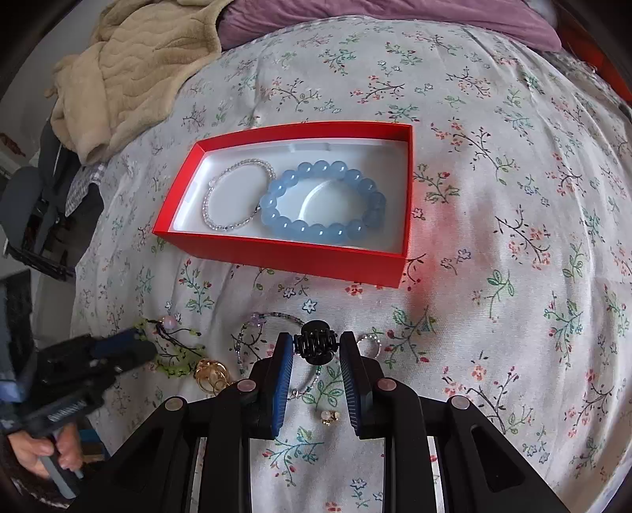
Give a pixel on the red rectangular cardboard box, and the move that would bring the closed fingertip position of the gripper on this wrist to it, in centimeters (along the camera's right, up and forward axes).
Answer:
(277, 253), offset (-2.4, 5.1, 0.8)

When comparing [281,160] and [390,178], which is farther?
[281,160]

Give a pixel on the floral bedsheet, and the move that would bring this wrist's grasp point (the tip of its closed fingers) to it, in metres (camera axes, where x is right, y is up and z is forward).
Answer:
(494, 190), offset (0.138, 0.105, 0.016)

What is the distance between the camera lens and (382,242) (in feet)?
0.41

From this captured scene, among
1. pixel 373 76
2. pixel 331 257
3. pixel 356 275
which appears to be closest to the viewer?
pixel 331 257

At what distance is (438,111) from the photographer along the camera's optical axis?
0.569 feet

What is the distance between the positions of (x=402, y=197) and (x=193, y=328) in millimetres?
186

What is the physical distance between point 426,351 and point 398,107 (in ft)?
0.72

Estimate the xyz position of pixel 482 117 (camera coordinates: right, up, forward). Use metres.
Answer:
(0.162, 0.157, 0.158)

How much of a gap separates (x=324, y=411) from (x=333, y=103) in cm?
28.6

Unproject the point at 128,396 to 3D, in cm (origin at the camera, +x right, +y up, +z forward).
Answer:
(-20.7, -13.0, 18.4)

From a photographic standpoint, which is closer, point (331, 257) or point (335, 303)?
point (331, 257)

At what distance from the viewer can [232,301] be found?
18.2 cm

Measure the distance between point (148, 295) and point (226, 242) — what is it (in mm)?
144

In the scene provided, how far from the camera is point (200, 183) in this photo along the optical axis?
182 mm

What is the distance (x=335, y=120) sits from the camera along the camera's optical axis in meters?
0.21

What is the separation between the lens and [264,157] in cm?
17.0

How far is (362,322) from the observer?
0.15m

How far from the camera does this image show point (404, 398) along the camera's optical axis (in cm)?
7.0
